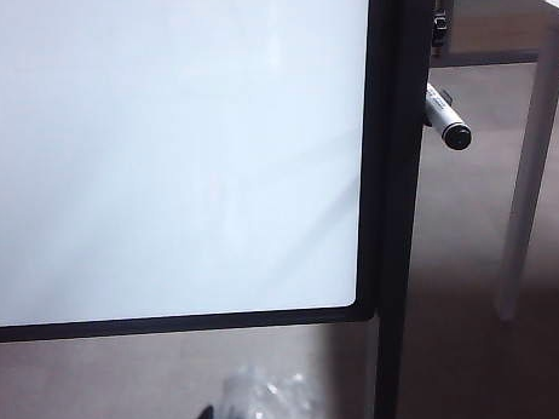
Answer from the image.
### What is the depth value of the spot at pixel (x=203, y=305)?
46.4cm

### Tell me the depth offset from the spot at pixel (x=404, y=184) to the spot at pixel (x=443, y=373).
94.7cm

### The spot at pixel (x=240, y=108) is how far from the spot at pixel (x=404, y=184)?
13.2cm

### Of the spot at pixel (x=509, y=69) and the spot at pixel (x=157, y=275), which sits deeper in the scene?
The spot at pixel (x=509, y=69)

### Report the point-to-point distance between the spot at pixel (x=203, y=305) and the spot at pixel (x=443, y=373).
104.8cm

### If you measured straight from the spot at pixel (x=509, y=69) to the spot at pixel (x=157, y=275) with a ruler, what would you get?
317.1cm

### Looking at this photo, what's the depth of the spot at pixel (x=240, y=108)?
38.0cm

